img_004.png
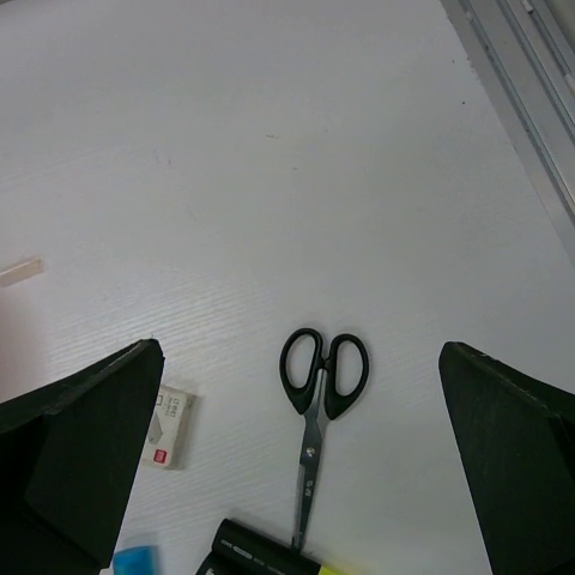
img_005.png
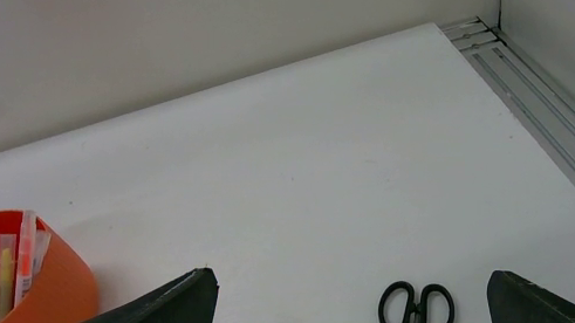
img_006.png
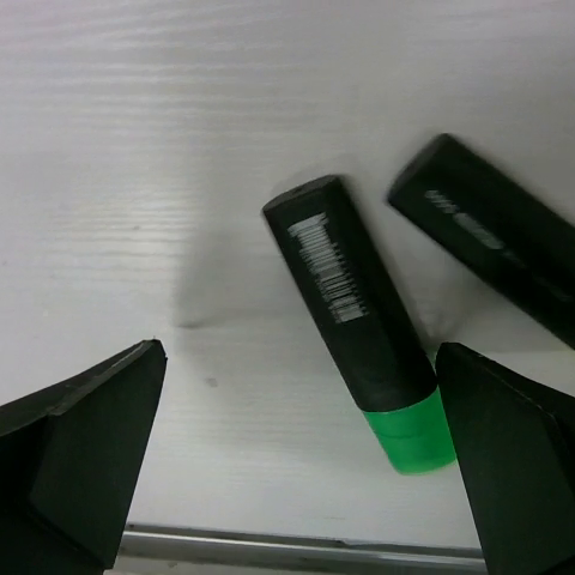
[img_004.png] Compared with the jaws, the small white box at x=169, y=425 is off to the left.
